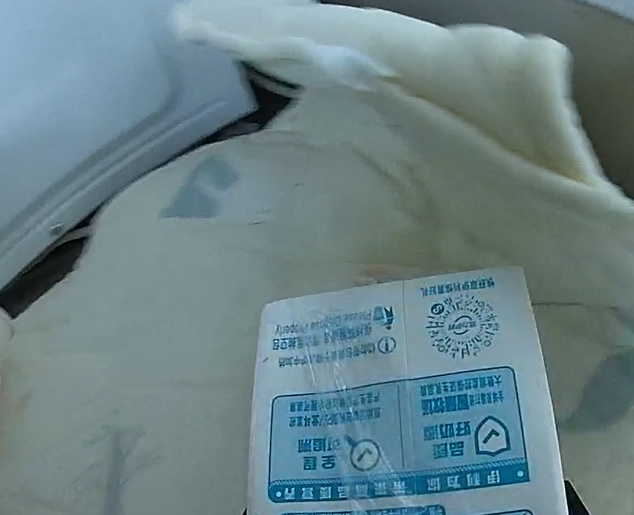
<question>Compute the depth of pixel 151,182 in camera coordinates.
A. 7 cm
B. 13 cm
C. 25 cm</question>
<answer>C</answer>
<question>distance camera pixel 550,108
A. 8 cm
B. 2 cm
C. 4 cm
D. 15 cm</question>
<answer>A</answer>
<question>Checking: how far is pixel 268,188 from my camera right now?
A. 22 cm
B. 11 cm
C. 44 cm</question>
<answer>A</answer>
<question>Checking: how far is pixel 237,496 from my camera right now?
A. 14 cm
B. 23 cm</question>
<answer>A</answer>
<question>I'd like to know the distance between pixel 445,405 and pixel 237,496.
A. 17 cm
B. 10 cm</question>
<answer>B</answer>
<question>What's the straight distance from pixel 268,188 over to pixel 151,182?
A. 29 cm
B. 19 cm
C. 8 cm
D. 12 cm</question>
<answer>C</answer>
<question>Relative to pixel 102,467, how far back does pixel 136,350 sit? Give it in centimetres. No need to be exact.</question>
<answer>3 cm</answer>
